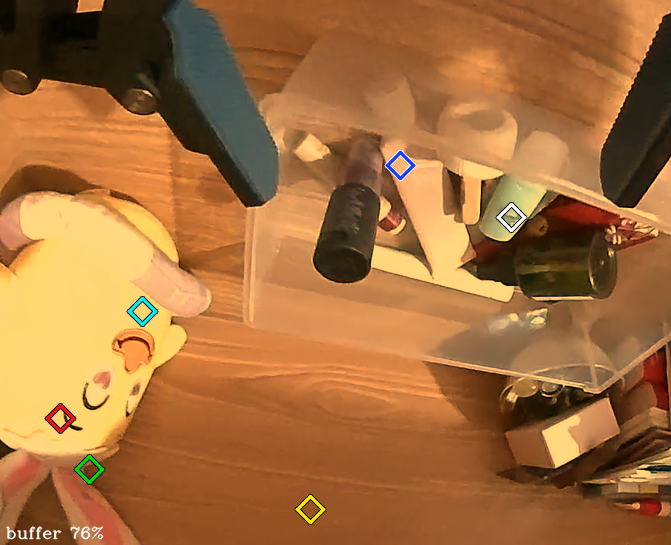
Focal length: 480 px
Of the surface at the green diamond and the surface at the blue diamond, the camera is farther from the surface at the green diamond.
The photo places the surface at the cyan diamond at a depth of 28.2 centimeters.
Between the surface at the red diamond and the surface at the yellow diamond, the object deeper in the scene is the surface at the yellow diamond.
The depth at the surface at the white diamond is 24.9 centimeters.
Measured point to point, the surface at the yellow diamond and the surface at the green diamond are 18.3 centimeters apart.
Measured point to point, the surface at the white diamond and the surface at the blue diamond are 6.8 centimeters apart.
